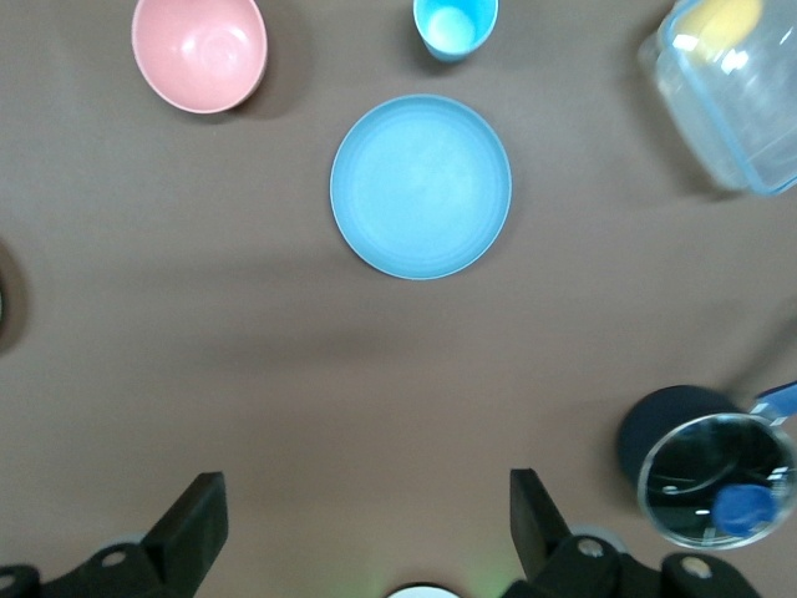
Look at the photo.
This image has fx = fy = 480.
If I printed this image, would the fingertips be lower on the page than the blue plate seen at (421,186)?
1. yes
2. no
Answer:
1
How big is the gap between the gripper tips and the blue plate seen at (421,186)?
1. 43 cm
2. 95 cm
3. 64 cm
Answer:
1
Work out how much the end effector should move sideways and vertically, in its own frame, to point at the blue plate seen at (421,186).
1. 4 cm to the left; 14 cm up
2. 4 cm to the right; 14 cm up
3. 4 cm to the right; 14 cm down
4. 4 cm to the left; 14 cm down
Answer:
2
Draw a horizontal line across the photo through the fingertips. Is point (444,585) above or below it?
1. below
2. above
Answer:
1
